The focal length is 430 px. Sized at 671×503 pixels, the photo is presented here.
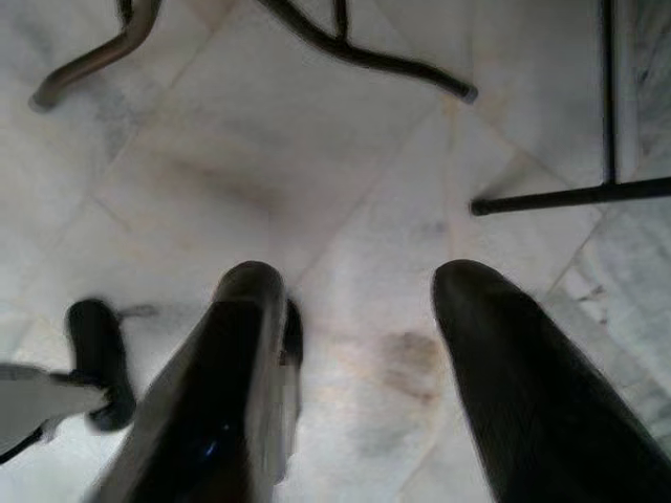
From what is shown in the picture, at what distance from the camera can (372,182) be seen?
0.626 metres

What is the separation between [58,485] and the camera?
2.129ft

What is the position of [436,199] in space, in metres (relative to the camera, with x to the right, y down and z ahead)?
(0.148, -0.070, 0.627)

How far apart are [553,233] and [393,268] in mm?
245

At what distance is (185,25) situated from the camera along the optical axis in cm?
60.9

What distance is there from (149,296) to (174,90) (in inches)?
11.99

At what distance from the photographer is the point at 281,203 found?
2.059 ft

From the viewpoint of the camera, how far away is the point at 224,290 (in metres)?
0.087

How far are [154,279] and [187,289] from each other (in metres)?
0.051

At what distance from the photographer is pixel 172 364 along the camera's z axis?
72 mm

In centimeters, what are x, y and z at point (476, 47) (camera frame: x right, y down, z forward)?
(20.4, -29.0, 61.5)

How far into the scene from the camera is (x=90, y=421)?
1.955 ft

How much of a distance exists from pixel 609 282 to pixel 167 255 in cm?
66.9

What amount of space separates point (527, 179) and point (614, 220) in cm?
14.9

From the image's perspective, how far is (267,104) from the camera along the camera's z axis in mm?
617

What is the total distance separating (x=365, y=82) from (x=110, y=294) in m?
0.491

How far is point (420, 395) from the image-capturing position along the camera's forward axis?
638 mm

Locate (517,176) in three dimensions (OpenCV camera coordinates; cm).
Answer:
(26.8, -10.4, 62.6)
